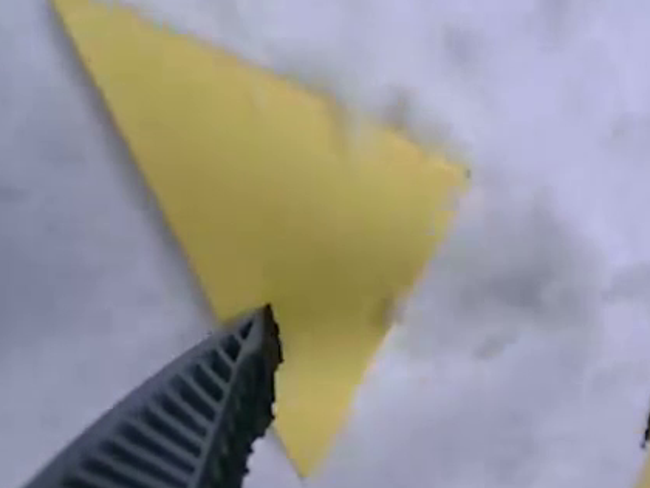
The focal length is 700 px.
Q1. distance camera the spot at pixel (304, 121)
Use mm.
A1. 114 millimeters

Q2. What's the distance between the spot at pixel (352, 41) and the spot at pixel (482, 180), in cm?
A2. 3.3 centimeters

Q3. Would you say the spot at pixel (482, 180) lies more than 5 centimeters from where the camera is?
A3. yep

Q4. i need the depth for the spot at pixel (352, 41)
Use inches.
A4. 4.4 inches

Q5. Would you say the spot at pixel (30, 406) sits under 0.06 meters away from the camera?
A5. nope

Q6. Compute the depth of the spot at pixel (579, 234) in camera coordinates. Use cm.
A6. 12.5 centimeters

